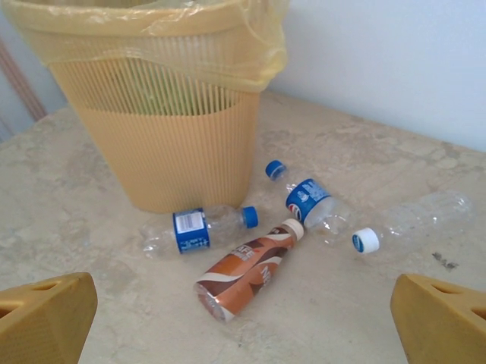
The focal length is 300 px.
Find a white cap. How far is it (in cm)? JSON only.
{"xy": [365, 239], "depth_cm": 37.8}
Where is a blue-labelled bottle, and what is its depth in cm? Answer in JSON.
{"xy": [326, 215], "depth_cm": 39.1}
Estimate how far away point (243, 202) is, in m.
0.479
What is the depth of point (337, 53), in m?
0.579
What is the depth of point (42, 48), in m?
0.266
